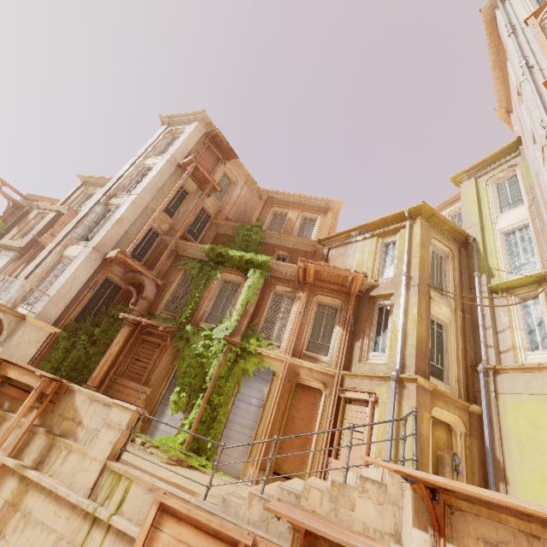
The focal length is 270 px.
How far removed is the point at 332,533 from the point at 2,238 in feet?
93.9

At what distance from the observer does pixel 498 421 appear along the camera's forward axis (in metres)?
9.38

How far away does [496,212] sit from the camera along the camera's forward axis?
14289 millimetres

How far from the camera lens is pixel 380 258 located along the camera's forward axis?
14.2m

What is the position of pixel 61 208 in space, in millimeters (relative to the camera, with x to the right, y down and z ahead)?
(-17618, -5353, 22688)

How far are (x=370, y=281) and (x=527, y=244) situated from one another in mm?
7057

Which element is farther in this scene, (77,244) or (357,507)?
(77,244)

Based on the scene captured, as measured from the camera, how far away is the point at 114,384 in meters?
11.8

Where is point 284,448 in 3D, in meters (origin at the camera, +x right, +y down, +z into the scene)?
(0.41, 6.71, 10.49)

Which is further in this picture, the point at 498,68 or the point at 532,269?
the point at 498,68

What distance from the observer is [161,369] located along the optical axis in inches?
474

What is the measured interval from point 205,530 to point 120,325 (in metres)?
10.5

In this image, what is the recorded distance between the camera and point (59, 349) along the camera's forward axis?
38.2 ft

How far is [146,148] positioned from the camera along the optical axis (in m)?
18.6

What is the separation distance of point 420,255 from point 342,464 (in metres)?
8.95

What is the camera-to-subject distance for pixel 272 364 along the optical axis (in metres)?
11.8

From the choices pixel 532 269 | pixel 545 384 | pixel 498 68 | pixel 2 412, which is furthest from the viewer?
pixel 498 68

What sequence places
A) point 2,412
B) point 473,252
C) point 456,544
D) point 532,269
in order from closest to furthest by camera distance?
1. point 456,544
2. point 2,412
3. point 532,269
4. point 473,252

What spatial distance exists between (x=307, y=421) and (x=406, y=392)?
13.3 feet

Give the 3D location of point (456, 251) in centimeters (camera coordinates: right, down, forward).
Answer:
(925, -110, 1380)

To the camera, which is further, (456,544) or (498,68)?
(498,68)

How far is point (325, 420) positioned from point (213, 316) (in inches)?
274

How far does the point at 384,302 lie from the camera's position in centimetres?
1252
